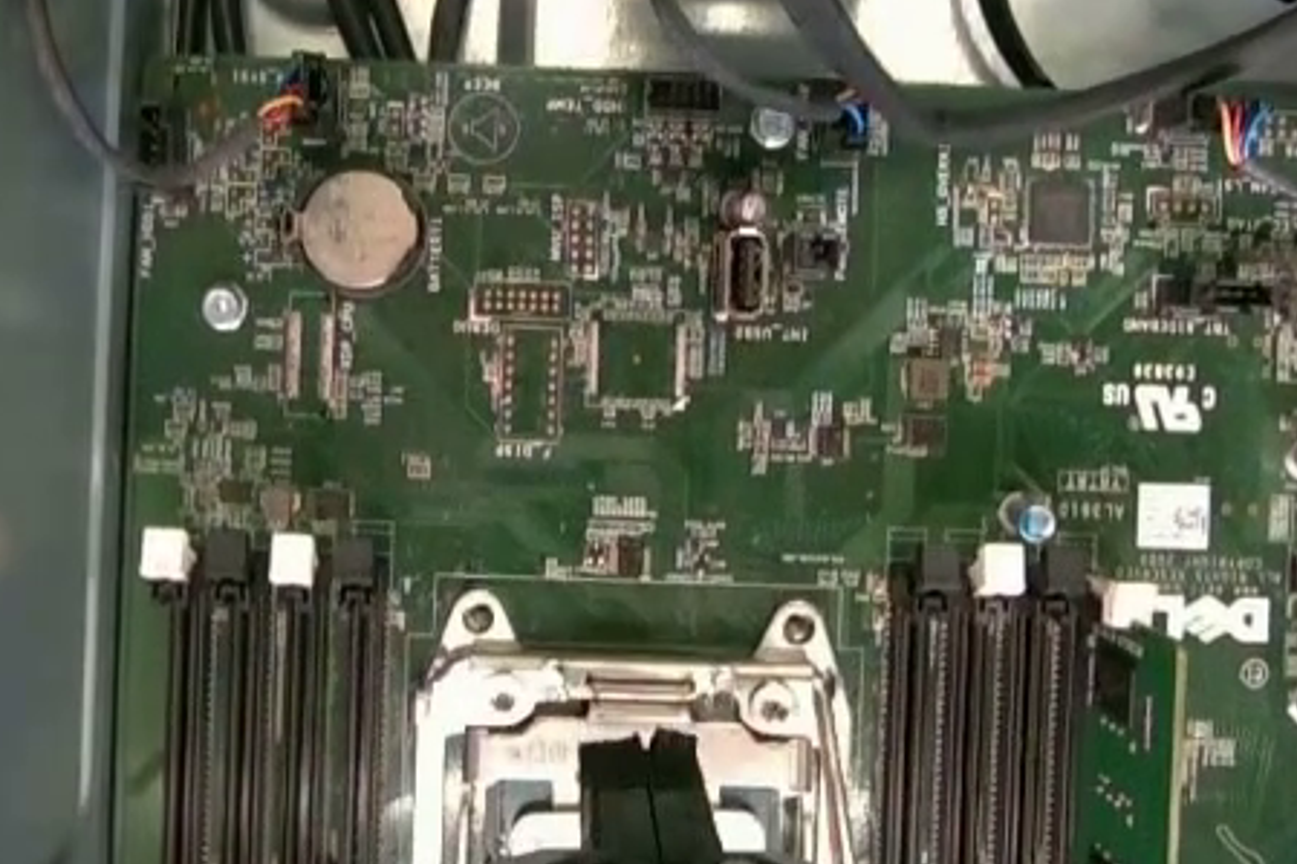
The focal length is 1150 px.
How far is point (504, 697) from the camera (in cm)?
19.4
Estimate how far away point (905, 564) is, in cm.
20.1
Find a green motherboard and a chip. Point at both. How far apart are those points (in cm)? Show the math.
Green motherboard: at (642, 359), depth ~ 20.1 cm
Chip: at (1058, 221), depth ~ 20.2 cm
Difference in the image plane ~ 7.8 cm
Depth difference = 20.2 - 20.1 = 0.1 cm
Total distance = sqrt(difference in the image plane**2 + depth difference**2) = sqrt(7.8**2 + 0.1**2) = 7.8 cm
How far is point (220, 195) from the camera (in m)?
0.201
